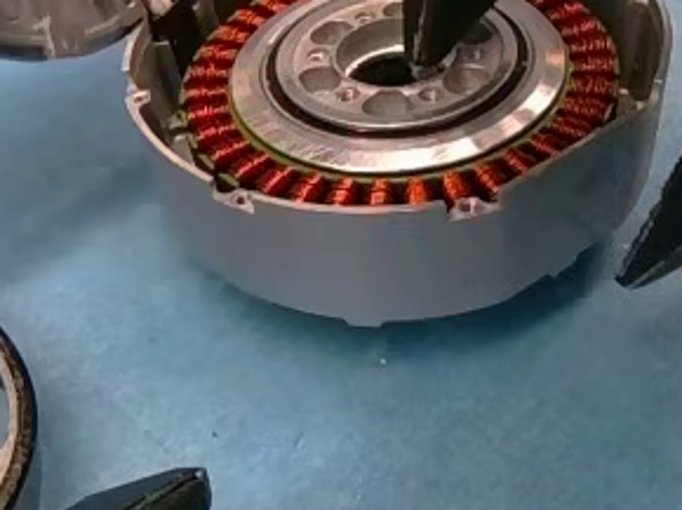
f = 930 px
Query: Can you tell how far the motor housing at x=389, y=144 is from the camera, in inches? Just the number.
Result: 6.1
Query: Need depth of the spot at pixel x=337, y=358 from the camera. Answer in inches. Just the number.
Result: 6.3
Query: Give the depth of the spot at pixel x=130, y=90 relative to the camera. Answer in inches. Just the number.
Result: 6.4
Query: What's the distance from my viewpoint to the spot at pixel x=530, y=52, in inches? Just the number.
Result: 6.5
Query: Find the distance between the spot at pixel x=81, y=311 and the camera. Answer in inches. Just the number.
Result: 6.8
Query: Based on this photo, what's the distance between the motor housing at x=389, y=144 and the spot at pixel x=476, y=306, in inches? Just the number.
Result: 1.2
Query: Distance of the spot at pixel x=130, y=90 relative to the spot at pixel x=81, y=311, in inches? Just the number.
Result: 1.6
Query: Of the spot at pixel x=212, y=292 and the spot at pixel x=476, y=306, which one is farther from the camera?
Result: spot at pixel x=212, y=292
